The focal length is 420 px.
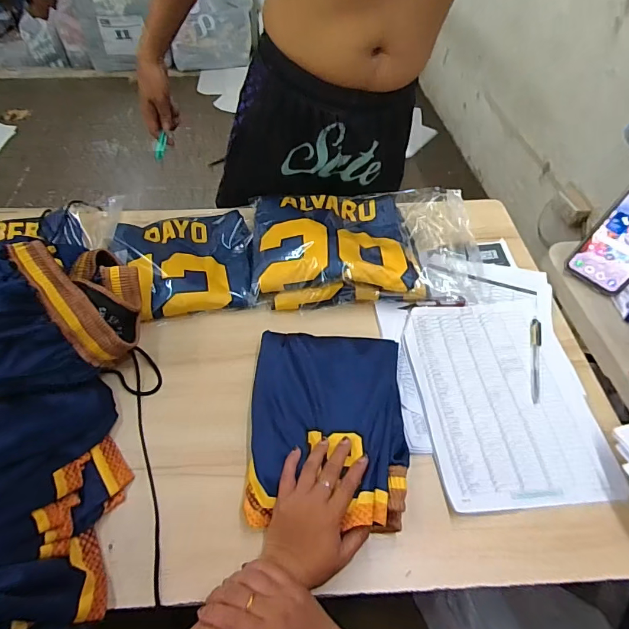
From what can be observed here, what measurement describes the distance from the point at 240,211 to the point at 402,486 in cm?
49.5

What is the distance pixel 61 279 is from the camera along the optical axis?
1.704 feet

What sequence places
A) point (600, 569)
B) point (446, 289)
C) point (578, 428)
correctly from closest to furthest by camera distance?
point (600, 569) < point (578, 428) < point (446, 289)

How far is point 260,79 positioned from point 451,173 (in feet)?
5.416

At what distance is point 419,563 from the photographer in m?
0.502

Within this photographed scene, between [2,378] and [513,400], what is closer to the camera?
[2,378]

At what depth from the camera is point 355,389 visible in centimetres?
55.9

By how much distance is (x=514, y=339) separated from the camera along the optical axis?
653 mm

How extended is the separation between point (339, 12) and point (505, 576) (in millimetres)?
732

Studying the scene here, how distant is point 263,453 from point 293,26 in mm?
599

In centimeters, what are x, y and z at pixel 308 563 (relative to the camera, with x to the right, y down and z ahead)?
(-0.8, 25.2, 44.6)

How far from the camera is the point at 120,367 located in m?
0.571

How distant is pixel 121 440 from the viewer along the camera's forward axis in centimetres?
53.2

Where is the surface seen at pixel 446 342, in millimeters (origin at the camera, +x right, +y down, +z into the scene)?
(190, 39, 644)

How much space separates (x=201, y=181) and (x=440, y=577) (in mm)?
1866

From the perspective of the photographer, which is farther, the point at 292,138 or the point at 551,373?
the point at 292,138

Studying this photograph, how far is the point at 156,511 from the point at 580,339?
2.079 feet

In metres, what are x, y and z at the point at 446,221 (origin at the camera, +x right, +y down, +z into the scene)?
(0.212, -0.155, 0.708)

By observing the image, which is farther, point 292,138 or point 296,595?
point 292,138

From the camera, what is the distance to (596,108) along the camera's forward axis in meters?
1.399

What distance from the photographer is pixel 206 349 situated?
617 millimetres

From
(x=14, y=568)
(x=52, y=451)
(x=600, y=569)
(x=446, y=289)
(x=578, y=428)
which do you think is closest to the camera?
(x=14, y=568)

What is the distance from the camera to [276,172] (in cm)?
76.0
